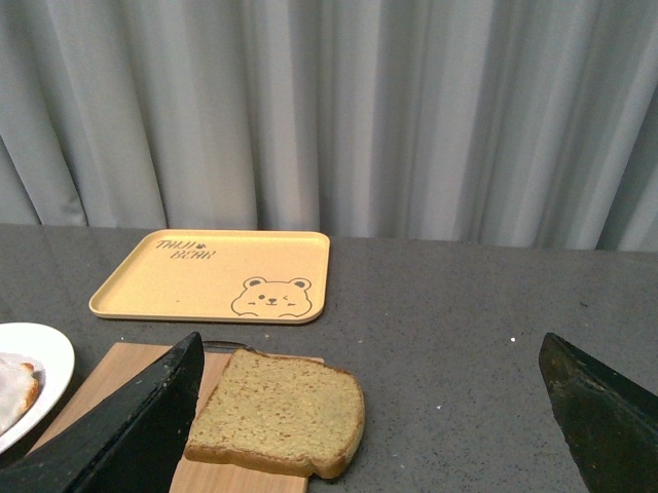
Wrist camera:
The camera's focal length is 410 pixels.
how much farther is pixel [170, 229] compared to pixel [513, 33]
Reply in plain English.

Looks like 14.5 cm.

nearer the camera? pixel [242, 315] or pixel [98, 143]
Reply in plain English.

It's pixel [242, 315].

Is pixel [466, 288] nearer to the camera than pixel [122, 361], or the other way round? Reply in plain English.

Pixel [122, 361] is closer to the camera.

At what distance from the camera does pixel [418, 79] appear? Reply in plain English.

Approximately 62.1 cm.

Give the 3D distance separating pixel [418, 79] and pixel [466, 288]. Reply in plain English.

Close to 32.2 cm.

